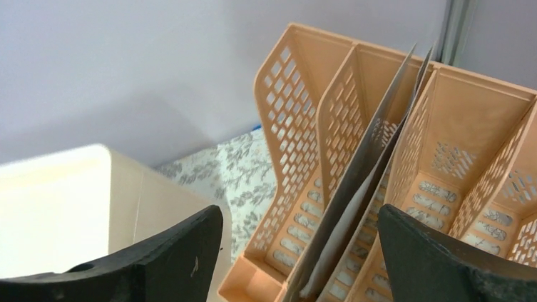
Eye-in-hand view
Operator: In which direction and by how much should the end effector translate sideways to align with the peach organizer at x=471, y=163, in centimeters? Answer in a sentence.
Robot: The left-right offset of the peach organizer at x=471, y=163 with respect to the end effector is 21.3 cm to the right.
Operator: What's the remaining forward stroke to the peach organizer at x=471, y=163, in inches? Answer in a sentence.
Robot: Counting only the direction the gripper points, the peach organizer at x=471, y=163 is ahead of the jaw tips by 6.8 in.
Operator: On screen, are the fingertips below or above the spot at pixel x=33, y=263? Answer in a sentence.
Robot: The fingertips appear above the spot at pixel x=33, y=263 in the photo.
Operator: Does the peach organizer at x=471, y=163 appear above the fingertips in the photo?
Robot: Yes.
